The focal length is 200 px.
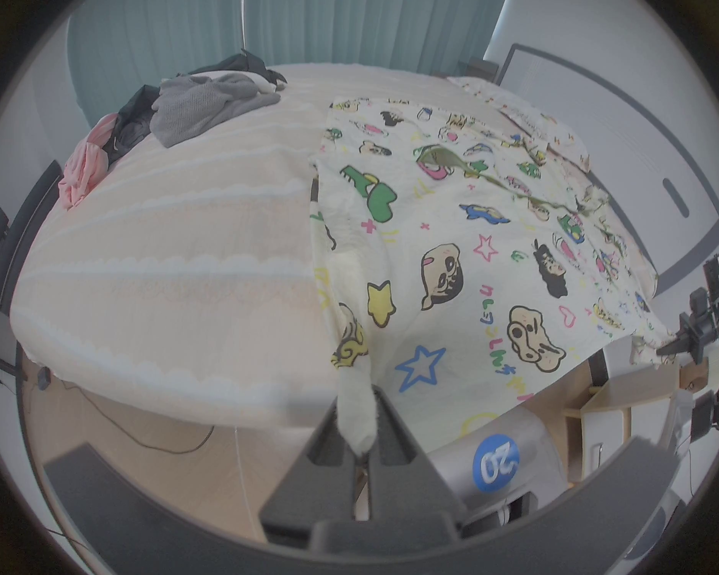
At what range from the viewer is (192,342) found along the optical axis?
3.65 inches

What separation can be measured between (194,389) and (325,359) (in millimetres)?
82

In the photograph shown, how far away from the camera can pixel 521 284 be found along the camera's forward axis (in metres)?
0.121

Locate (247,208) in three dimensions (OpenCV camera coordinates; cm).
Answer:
(-8.8, -6.2, 13.8)

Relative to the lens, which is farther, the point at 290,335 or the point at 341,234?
the point at 341,234

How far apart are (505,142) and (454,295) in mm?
393

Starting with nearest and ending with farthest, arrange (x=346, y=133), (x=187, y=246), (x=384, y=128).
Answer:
1. (x=187, y=246)
2. (x=346, y=133)
3. (x=384, y=128)

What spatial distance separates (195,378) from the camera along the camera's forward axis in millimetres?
87

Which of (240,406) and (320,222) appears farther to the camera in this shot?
(320,222)

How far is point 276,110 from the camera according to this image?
0.803 feet

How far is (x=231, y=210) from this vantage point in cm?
13.5

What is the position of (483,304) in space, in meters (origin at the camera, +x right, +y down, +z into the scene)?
(0.079, 0.011, 0.113)

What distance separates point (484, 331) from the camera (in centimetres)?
10.7

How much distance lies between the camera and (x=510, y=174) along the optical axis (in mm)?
212

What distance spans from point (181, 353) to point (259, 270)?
71 millimetres

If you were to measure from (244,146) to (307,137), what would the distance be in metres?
0.078

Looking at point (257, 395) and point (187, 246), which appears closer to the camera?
point (257, 395)

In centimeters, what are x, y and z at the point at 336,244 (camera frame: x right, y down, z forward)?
(-1.4, -2.6, 11.9)

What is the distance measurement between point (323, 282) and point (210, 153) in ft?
0.789

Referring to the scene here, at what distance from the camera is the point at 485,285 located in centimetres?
11.7

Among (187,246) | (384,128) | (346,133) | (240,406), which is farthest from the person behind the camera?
(384,128)

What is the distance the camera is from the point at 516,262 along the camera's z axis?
128mm
